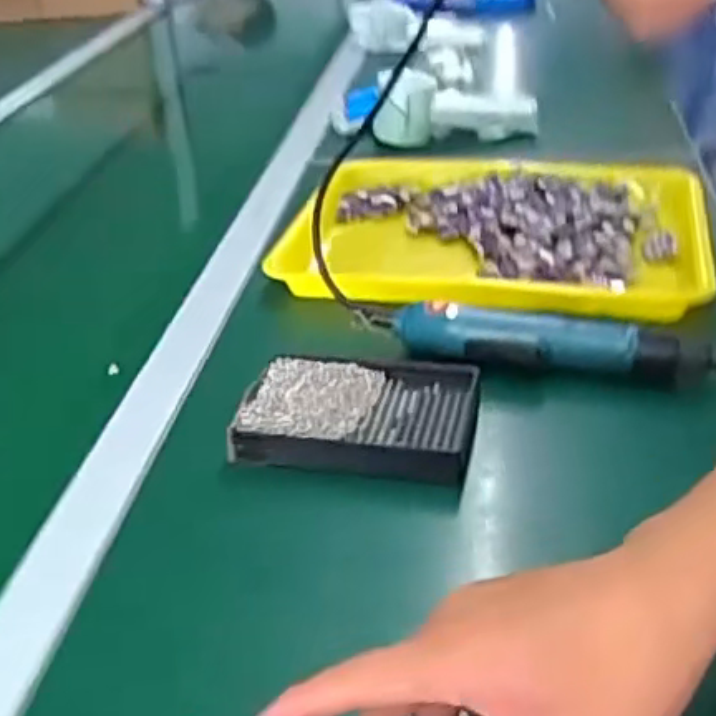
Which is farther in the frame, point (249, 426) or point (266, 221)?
point (266, 221)

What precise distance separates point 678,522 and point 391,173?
578 mm

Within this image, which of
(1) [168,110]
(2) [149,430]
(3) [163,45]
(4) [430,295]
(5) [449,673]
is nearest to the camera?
(5) [449,673]

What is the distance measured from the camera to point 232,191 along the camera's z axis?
51.31 inches

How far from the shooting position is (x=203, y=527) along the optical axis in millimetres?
517

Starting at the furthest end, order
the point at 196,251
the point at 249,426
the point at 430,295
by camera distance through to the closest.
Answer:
the point at 196,251 → the point at 430,295 → the point at 249,426

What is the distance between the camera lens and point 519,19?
152.3 centimetres

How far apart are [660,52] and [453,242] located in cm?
65.0

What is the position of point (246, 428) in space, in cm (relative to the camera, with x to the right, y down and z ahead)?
(-6.6, 4.2, 54.8)

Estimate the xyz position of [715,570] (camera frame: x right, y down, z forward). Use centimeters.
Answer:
(12.4, 7.4, 32.1)

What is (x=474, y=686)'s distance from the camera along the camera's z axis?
1.021 feet

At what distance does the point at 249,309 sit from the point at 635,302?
0.28 meters

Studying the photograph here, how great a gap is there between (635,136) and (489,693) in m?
1.09

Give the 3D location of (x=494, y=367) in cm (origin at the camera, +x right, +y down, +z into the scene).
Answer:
(8.9, 0.6, 60.4)

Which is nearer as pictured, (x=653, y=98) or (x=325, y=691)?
(x=325, y=691)

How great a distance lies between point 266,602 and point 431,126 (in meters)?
0.64

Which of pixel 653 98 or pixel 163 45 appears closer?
pixel 653 98

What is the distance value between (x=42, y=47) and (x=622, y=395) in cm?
155.9

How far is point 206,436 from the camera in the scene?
586 mm

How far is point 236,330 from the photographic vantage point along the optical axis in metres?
0.68

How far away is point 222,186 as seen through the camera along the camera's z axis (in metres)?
1.30

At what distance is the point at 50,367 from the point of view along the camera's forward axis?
89.5 cm

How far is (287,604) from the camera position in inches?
20.67
